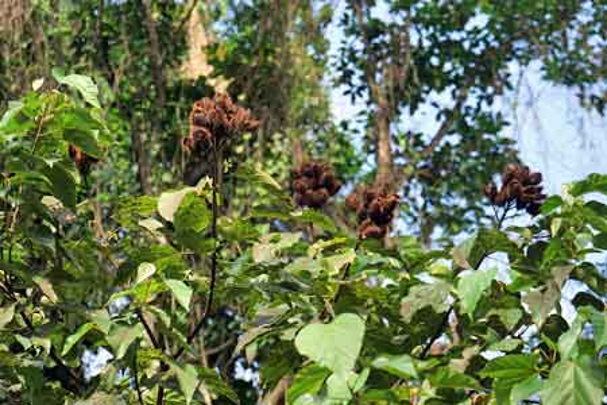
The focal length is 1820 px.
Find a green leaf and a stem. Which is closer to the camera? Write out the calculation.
Green leaf: pixel (333, 342), depth ≈ 277.6 cm
Stem: pixel (213, 254), depth ≈ 314.8 cm
Depths: 277.6 < 314.8
Answer: green leaf
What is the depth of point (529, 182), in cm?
367.5
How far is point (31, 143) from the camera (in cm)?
323.6
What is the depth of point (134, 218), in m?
3.357
